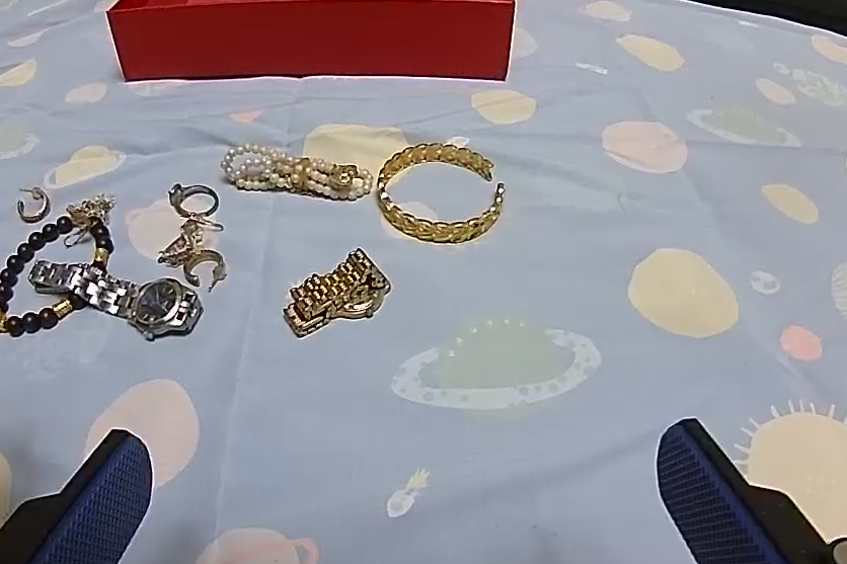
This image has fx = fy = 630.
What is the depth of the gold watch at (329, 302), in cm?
24.5
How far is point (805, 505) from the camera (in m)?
0.17
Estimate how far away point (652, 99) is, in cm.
33.9
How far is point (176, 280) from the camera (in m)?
0.23
